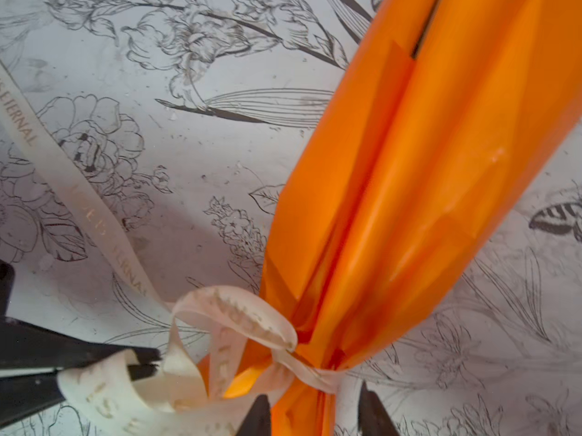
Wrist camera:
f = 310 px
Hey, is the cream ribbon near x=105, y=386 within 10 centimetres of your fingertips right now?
Yep.
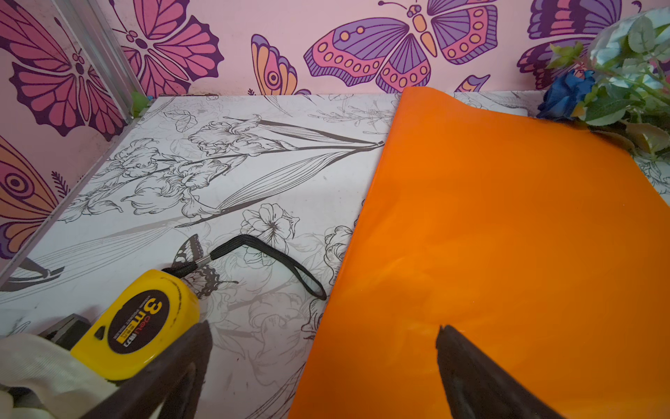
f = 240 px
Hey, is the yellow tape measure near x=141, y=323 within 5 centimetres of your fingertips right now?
Nope.
